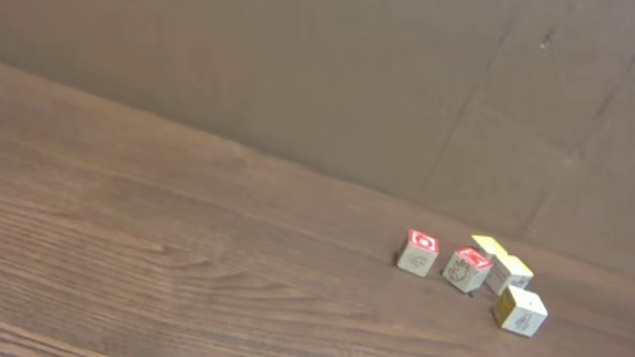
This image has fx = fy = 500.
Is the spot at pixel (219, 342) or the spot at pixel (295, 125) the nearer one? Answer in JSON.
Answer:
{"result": "spot at pixel (219, 342)"}
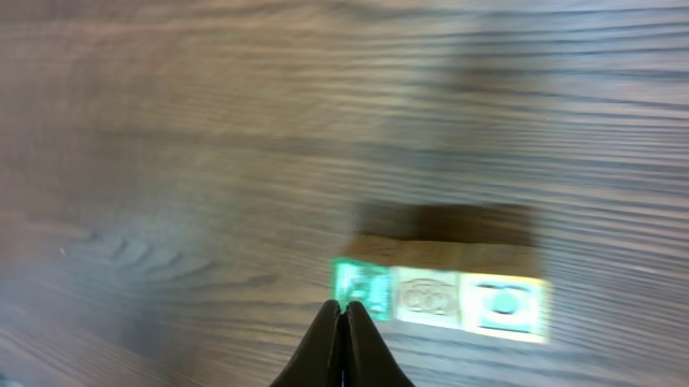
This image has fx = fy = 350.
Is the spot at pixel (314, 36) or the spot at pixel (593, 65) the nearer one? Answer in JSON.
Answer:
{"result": "spot at pixel (593, 65)"}
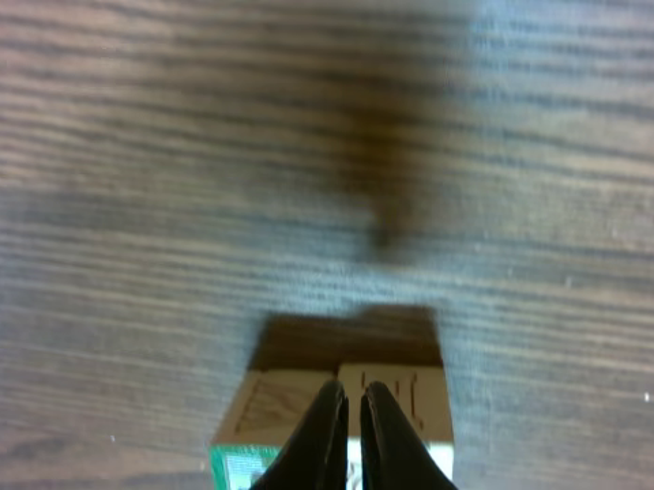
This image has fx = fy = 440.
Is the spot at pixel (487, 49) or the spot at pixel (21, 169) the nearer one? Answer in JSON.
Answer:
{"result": "spot at pixel (487, 49)"}
